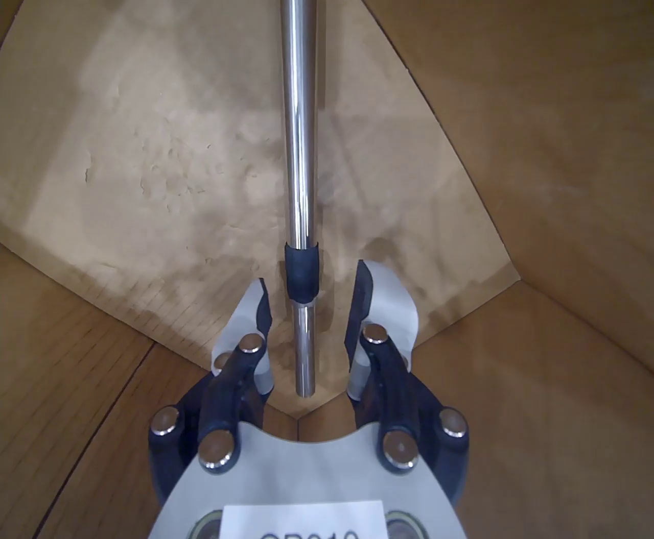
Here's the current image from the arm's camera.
Q1. Would you say the shiny metal rod at pixel (298, 128) sits under 2 inches away from the camera?
A1. no

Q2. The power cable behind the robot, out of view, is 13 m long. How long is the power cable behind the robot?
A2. The power cable behind the robot is 13 m long.

Q3. how far away is the surface at (438, 263) from the shiny metal rod at pixel (298, 128)
A3. In the real scene, the shiny metal rod at pixel (298, 128) and the surface at (438, 263) are separated by 5.1 inches, point to point.

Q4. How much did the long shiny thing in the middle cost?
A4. Can't tell from the photo.

Q5. Does the surface at (182, 51) lie farther from the camera than the surface at (145, 332)?
A5. no

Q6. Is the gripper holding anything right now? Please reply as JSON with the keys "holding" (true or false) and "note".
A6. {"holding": false, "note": "The jaws are open, with nothing clamped between them."}

Q7. What's the z-distance of the surface at (216, 32) from the camera?
A7. Looking through the camera, the surface at (216, 32) is about 4.1 inches away.

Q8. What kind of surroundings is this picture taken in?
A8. It looks like the inside of a corner or box with brown, wood-like sides and a tan sheet at the bottom.

